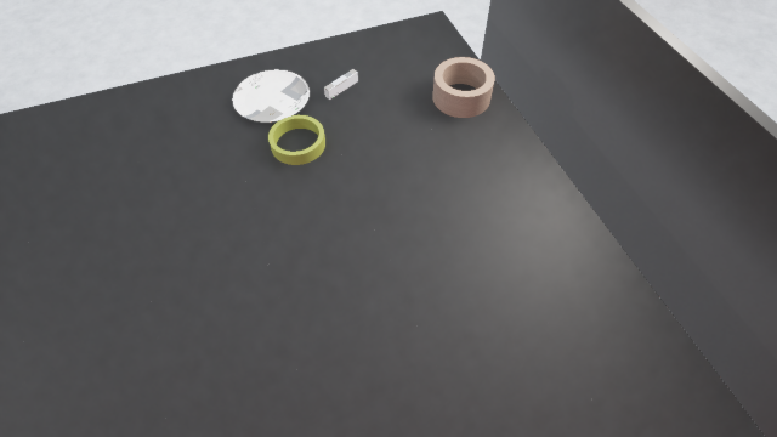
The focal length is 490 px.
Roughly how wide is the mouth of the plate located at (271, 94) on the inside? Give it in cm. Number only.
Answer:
13.2
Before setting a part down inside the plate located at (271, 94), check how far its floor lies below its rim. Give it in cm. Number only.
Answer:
0.7
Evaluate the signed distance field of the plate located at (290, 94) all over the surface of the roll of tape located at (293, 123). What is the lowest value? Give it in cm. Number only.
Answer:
1.4
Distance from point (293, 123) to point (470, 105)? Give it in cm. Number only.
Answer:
30.6
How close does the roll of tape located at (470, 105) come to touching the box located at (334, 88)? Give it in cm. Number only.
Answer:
14.3
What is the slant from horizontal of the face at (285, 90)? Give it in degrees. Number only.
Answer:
0
